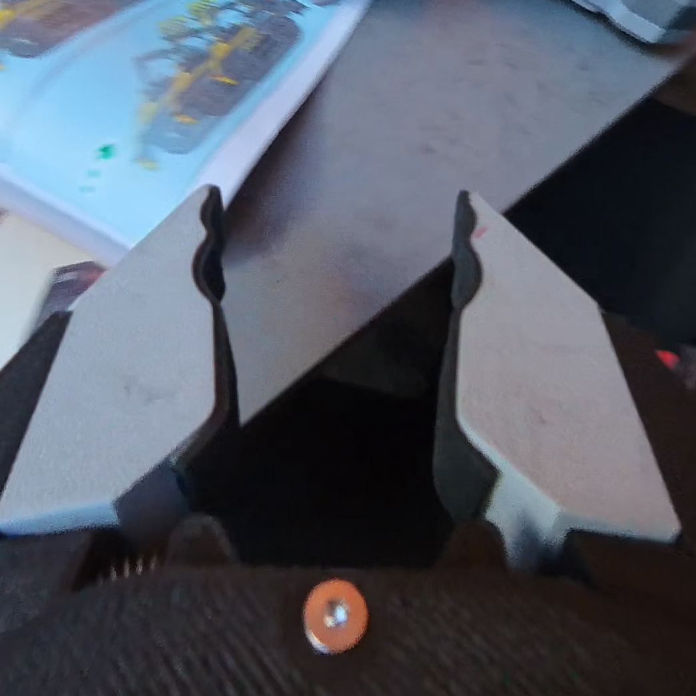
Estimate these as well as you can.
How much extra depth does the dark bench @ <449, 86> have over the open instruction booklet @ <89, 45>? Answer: 5.4 cm.
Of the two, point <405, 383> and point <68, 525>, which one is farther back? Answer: Point <405, 383>.
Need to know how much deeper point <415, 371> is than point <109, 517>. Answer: 12.1 cm.
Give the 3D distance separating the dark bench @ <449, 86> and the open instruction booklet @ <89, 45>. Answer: 14.3 cm.
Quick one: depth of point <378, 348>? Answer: 18.6 cm.
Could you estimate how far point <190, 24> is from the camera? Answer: 18.6 cm.
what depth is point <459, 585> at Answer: 5.8 cm.
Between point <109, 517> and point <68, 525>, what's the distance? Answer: 0.4 cm.
